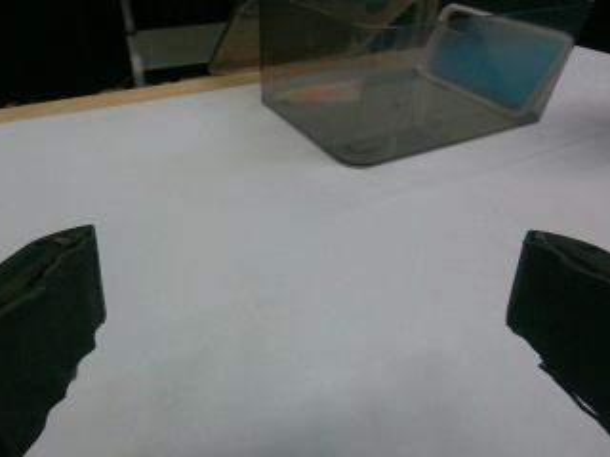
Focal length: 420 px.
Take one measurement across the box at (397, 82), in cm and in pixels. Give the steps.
True size ≈ 25.4 cm
Edges: (262, 82), (555, 82)
Apparent size = 555 − 262 = 293 px
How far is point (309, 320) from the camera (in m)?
0.199
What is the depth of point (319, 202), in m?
0.277
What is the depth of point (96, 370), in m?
0.178
